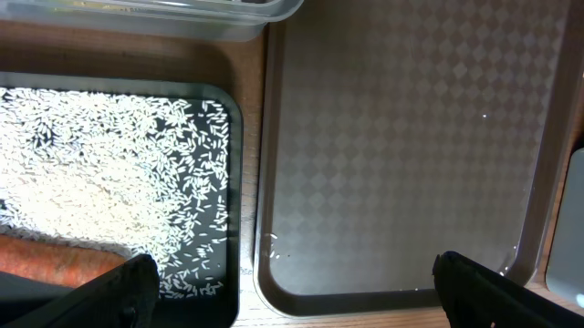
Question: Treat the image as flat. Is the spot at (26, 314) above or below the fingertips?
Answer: Below

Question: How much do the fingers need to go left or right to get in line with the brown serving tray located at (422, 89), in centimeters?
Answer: 12 cm to the right

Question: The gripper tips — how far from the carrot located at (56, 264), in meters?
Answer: 0.20 m

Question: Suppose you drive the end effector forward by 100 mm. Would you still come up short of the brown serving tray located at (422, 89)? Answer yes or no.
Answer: Yes

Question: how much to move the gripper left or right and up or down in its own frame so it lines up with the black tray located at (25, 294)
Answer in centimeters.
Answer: 20 cm to the left, 11 cm down

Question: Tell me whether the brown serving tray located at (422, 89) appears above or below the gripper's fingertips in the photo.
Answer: Above

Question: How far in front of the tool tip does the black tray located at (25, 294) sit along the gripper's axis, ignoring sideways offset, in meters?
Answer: 0.08 m

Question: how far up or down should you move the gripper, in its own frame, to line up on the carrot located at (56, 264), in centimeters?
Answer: 8 cm down

